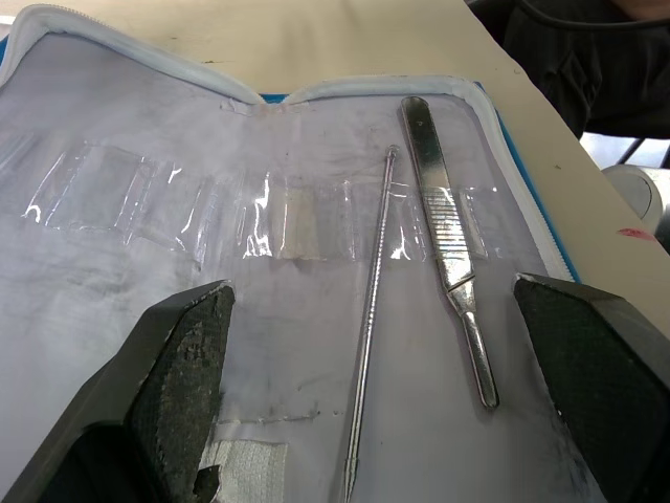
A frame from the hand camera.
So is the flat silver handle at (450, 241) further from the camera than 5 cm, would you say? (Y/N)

Y

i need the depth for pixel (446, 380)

8.8 cm

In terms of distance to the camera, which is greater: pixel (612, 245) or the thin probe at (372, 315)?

pixel (612, 245)

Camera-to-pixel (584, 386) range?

7.3 cm

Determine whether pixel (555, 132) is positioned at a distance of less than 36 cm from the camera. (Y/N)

Y

